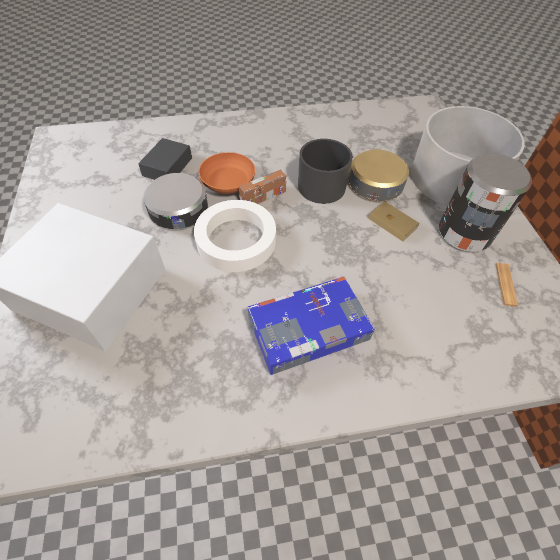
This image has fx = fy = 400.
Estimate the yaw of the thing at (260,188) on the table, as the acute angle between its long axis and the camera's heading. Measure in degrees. 56 degrees
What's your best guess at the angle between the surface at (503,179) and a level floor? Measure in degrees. 0 degrees
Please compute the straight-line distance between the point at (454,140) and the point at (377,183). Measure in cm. 18.5 centimetres
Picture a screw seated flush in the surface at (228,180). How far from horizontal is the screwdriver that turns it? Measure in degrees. 90 degrees
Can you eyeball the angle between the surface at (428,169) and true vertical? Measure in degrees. 1 degree
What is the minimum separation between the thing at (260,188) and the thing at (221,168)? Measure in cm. 0.5 centimetres
